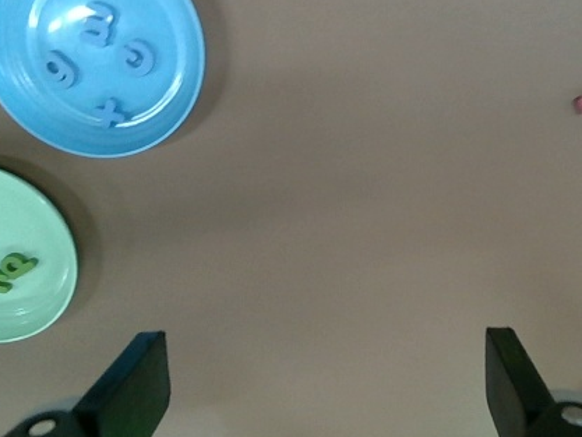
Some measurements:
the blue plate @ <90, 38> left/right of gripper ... Left.
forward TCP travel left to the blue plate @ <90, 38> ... 0.340 m.
